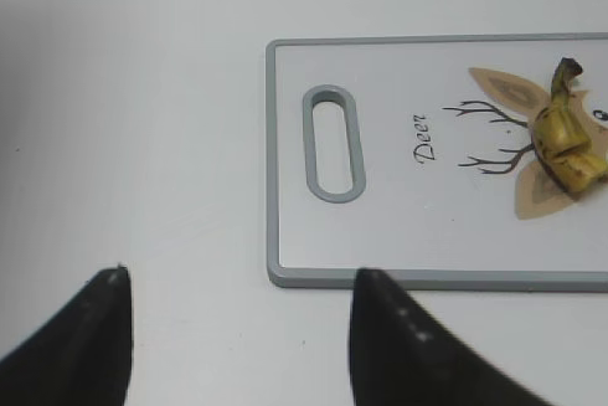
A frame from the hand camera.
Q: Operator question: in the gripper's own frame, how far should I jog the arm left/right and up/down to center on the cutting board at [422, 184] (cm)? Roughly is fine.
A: right: 13 centimeters, down: 9 centimeters
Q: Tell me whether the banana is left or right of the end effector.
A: right
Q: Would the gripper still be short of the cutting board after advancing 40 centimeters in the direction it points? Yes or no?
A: no
